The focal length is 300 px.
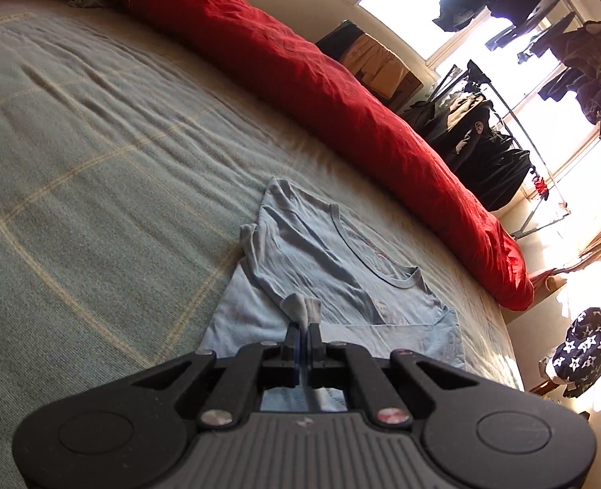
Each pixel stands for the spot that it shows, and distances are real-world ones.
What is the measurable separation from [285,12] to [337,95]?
1909 mm

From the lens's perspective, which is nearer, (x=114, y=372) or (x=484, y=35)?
(x=114, y=372)

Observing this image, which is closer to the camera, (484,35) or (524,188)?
(484,35)

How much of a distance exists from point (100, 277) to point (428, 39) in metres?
2.665

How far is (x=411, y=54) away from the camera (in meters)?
1.926

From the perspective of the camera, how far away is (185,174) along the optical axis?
0.306 m

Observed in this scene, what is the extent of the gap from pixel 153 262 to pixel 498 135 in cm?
245.2

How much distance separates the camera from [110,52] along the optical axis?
0.366 m

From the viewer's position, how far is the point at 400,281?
0.465 meters

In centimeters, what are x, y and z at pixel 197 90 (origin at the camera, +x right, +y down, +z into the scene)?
(-18.4, -27.7, 46.3)

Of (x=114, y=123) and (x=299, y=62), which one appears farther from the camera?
(x=299, y=62)

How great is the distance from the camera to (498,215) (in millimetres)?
2523

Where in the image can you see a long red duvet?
(348, 93)

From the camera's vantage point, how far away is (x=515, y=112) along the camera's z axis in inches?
76.46

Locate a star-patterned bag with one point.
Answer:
[589,350]

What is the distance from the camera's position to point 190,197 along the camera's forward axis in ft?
0.943

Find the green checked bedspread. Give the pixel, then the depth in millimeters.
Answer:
(87, 169), 217 millimeters

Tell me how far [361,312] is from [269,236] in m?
0.135

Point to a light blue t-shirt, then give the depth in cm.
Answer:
[328,261], 35.3 cm

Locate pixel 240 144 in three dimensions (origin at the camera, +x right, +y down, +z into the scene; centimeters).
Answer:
(-9.1, -15.3, 43.4)

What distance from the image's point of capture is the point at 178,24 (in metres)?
0.537
